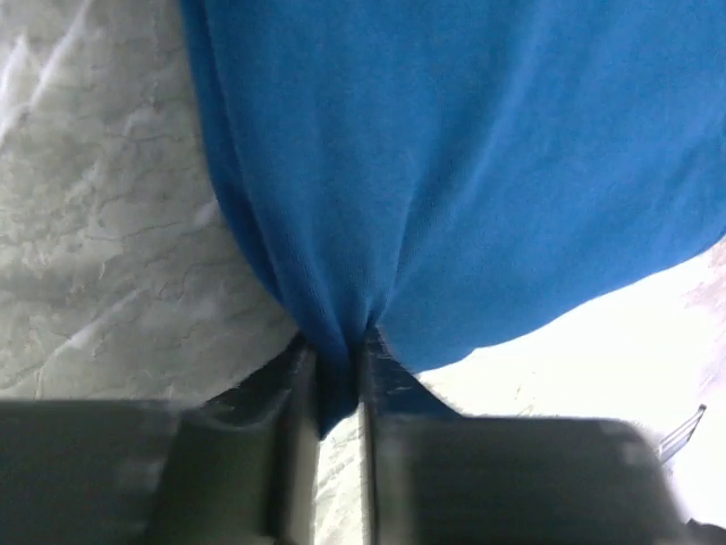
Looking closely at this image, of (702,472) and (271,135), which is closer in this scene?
(271,135)

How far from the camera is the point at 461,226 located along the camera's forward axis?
16.9 cm

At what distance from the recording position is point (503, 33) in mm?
142

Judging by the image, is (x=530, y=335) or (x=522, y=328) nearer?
(x=522, y=328)

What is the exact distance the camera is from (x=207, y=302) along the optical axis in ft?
0.42

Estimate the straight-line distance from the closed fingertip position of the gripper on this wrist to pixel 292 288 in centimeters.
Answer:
2.8

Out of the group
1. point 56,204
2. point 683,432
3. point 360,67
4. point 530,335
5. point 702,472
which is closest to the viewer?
point 56,204

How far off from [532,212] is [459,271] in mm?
45

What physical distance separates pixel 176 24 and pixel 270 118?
2.9 cm

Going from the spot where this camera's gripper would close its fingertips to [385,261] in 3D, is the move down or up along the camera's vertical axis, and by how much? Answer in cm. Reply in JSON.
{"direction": "up", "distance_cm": 2.2}

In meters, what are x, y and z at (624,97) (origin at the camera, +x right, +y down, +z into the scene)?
(0.117, -0.079, 0.195)

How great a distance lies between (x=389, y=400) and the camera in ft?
0.27

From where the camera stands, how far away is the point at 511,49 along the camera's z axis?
0.14 meters

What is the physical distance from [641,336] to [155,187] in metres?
0.40

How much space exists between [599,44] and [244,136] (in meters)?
0.15

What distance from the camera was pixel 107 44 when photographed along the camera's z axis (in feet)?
0.30

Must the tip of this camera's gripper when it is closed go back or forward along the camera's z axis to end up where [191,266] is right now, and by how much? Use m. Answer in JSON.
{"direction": "back", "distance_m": 0.029}

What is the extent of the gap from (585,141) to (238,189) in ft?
0.51

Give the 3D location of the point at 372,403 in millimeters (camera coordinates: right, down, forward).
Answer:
(2, 23, 80)

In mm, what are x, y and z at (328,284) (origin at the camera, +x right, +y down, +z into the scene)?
(-10, 3, 136)

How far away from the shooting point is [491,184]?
17.1 centimetres

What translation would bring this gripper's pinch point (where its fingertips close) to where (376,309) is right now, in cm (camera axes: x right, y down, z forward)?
(1.1, -0.6, 0.1)

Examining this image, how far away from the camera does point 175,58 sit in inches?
3.88

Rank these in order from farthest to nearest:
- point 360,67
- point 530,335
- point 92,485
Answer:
point 530,335
point 360,67
point 92,485

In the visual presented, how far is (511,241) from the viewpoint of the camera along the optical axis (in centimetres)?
19.1

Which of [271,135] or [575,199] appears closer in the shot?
[271,135]
